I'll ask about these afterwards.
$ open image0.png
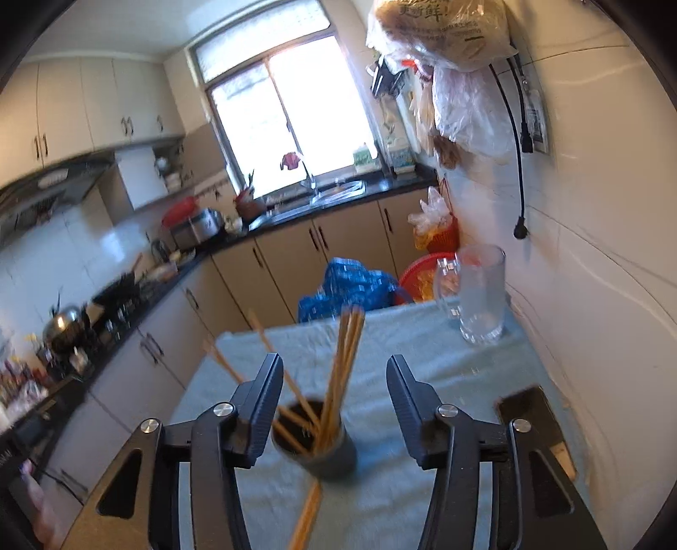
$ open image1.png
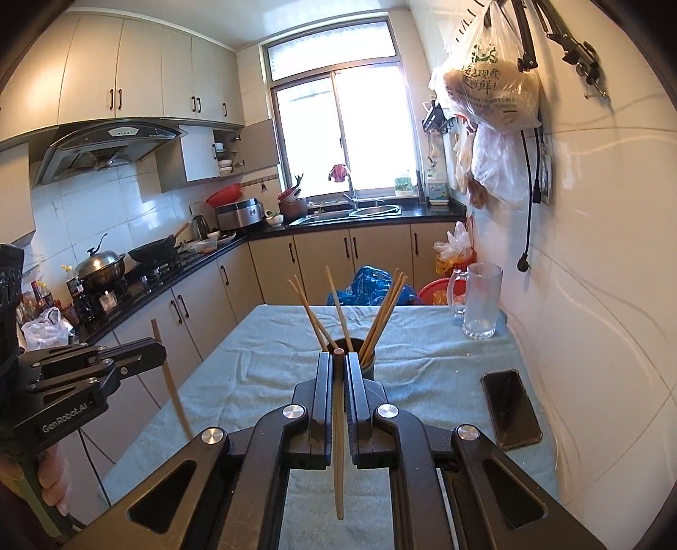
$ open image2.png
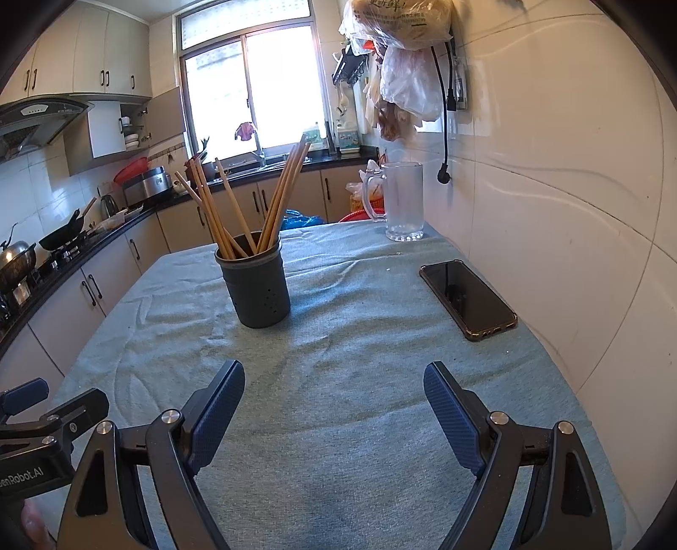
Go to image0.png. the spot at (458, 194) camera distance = 36.0in
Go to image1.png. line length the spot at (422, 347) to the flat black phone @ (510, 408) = 9.3in
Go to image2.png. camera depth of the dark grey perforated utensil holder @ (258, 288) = 11.5in
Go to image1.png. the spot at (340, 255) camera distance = 63.8in
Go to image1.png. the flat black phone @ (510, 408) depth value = 12.5in
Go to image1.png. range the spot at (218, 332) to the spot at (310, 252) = 30.1in
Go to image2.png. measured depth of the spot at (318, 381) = 9.6in
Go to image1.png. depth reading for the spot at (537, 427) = 10.4in
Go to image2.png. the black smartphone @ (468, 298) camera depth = 12.2in
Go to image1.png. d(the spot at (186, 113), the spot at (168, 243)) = 35.1in
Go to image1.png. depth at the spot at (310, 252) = 65.4in
